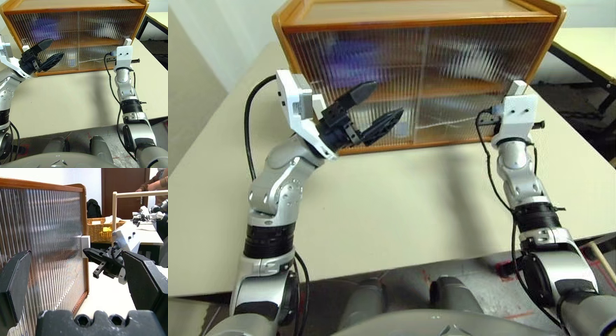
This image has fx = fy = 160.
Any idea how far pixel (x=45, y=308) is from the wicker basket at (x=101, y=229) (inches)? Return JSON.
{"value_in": 35.4}
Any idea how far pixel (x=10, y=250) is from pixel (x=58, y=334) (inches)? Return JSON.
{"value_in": 6.9}
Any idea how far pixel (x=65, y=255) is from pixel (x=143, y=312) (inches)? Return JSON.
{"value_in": 11.6}
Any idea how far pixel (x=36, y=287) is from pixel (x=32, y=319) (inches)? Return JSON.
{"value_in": 2.0}
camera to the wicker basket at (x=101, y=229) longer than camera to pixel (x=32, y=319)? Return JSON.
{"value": true}
